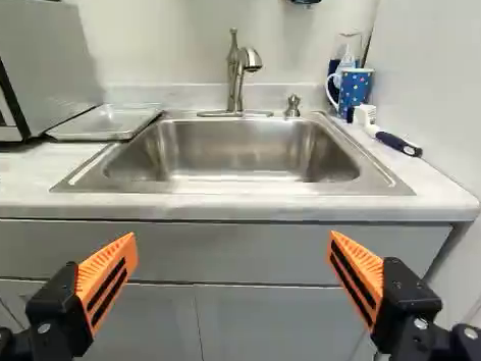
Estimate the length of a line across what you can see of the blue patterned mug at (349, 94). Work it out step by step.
Actual size ≈ 11.5 cm
Opposite edges: (348, 109), (351, 69)
Apparent size = √((351 - 348)² + (109 - 69)²) = 40 px
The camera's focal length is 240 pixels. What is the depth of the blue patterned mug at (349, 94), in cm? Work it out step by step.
Distance from the camera = focal length × actual size / apparent size = 240 × 11.5 / 40 = 69.0 cm
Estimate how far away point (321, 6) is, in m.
0.759
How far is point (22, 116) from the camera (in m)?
0.553
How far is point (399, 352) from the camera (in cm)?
9.4
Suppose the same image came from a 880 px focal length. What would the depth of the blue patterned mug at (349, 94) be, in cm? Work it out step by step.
Distance from the camera = focal length × actual size / apparent size = 880 × 11.5 / 40 = 253.0 cm
